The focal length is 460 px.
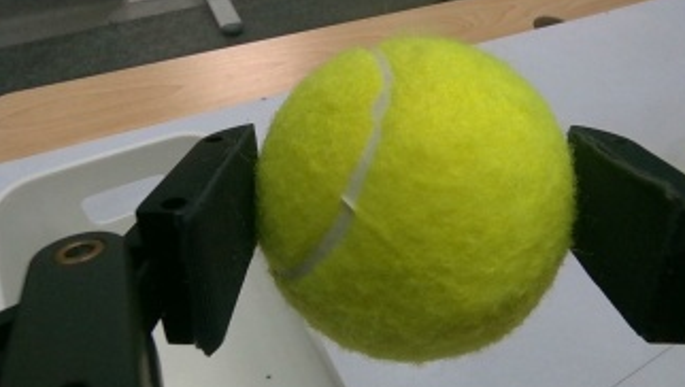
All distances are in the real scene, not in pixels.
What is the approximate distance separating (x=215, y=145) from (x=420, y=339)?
0.058 meters

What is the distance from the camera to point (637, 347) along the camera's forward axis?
266 millimetres

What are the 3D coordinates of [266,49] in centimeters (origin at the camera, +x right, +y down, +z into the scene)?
(-7.3, -14.0, 46.1)

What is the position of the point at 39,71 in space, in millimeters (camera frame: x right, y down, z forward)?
(-902, -365, 1454)

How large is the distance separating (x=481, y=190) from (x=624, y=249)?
0.033 metres

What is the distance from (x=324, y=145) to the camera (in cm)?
8.7

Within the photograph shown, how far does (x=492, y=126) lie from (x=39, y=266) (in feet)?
0.253

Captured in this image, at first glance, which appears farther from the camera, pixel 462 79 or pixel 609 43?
pixel 609 43

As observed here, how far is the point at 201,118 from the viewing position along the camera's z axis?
0.371m

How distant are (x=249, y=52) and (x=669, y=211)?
0.434 m

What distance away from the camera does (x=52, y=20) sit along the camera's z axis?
1.610 metres

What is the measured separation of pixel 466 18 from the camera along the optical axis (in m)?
0.518

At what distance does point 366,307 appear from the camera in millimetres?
86

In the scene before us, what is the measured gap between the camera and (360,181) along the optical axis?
0.268 ft

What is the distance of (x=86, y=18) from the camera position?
64.16 inches

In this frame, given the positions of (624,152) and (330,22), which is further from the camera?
(330,22)

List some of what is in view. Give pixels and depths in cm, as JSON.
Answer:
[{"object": "white plastic bin", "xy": [58, 205], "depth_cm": 22.5}, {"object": "held tennis ball", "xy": [413, 198], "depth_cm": 7.9}]

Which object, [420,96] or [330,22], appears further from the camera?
[330,22]
